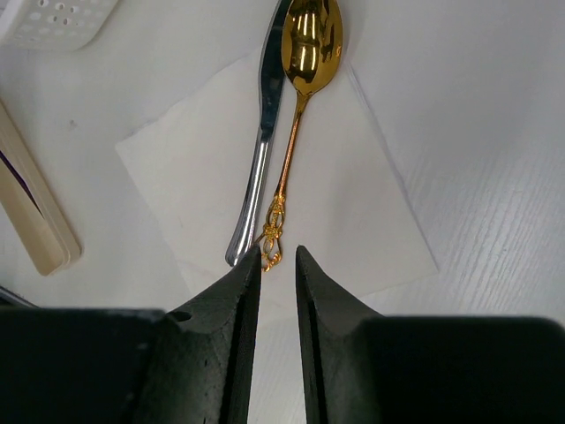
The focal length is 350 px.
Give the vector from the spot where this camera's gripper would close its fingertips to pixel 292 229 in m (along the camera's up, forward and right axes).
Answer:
(0.004, 0.118, 0.010)

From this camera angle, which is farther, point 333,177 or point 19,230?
point 19,230

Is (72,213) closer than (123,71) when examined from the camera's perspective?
No

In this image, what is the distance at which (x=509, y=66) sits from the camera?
0.202 m

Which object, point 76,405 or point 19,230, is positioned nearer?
point 76,405

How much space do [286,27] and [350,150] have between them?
3.56 inches

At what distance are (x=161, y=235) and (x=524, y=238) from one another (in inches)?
11.02

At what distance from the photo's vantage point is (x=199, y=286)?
30.8 cm

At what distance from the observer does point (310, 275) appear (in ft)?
0.361

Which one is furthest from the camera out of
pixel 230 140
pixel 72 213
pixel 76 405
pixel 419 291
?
pixel 72 213

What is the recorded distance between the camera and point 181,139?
28.8 cm

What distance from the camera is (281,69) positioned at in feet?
0.805

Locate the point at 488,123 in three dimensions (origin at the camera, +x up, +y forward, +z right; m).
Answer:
(0.054, 0.211, 0.126)

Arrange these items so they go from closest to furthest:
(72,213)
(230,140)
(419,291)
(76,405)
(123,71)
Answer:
(76,405), (419,291), (230,140), (123,71), (72,213)

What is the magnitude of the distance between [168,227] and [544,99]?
0.289 metres

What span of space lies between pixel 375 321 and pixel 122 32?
1.108 feet

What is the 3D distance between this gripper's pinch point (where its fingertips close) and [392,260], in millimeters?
126

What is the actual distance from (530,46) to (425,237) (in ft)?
0.417

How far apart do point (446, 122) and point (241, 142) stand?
0.146 metres

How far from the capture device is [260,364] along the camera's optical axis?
30.0 centimetres

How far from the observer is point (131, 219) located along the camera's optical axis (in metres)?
0.322

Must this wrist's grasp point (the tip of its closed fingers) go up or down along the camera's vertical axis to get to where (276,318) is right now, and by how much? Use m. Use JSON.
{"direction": "down", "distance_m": 0.070}

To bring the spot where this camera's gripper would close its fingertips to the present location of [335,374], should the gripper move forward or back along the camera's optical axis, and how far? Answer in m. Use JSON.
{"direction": "back", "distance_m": 0.095}

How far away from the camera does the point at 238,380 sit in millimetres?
76

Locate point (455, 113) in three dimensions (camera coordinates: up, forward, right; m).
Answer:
(0.062, 0.216, 0.108)

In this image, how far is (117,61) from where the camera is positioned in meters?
0.298

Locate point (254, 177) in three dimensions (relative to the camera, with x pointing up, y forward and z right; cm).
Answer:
(2.6, 26.8, -2.3)
